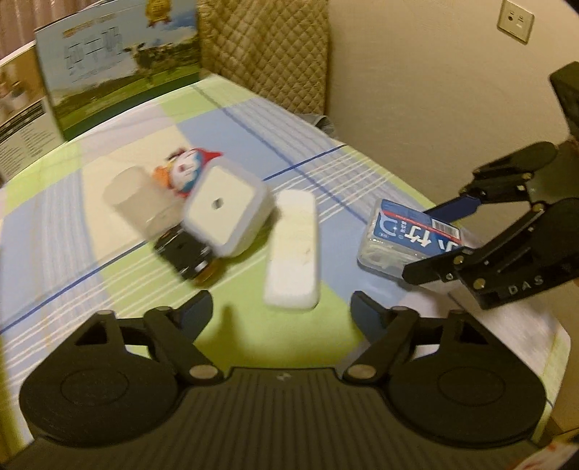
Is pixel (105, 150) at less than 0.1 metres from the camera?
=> no
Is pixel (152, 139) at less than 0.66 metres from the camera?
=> yes
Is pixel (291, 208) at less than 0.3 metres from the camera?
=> yes
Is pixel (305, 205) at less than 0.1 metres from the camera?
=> no
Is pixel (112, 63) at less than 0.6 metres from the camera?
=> yes
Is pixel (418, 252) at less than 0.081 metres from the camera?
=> no
